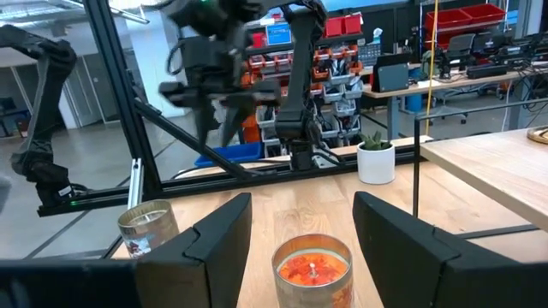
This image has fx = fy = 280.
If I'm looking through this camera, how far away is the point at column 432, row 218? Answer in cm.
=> 42.7
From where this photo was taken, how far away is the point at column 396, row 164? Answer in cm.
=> 63.1
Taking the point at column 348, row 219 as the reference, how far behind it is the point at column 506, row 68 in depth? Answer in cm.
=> 166.6
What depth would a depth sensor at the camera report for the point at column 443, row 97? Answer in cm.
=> 363.8
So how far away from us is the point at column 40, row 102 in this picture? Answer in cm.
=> 58.0
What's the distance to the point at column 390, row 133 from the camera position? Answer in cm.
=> 252.8
